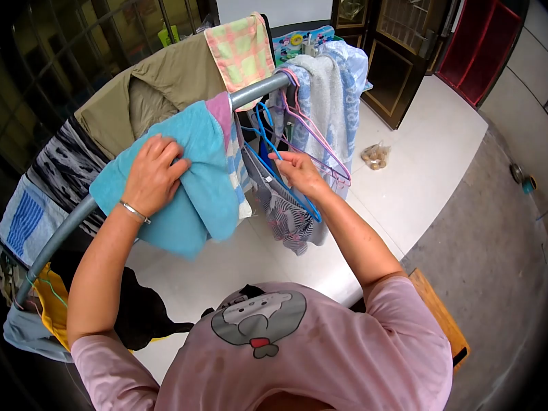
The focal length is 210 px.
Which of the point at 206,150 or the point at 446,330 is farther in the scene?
the point at 446,330

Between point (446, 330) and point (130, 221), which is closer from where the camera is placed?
point (130, 221)

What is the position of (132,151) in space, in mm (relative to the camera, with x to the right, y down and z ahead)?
(-238, -86, 284)

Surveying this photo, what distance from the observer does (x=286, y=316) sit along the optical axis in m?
0.298

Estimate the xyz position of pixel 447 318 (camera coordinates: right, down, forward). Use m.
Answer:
(1.057, 0.731, 0.826)

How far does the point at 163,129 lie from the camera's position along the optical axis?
291mm

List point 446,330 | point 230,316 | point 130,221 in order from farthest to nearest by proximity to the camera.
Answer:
point 446,330 > point 230,316 > point 130,221

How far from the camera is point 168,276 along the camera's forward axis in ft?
4.643

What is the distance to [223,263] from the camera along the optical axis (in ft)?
4.667

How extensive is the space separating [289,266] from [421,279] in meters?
0.901

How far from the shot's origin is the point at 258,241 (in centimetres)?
142.3

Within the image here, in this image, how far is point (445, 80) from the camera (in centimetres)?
217.9

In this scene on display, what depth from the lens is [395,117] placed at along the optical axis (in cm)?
177.0

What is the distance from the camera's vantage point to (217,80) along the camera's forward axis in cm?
72.6

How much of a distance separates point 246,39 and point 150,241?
781mm

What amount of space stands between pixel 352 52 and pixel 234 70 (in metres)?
0.476

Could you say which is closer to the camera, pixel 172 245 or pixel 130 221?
pixel 130 221

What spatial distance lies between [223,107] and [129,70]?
1.694 feet

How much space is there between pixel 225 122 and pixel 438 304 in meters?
1.458

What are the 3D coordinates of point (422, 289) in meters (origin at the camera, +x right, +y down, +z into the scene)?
(0.847, 0.504, 0.924)

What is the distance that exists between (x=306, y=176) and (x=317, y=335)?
0.902ft

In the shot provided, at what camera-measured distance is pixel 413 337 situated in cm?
17.6

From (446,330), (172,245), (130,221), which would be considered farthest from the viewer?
(446,330)
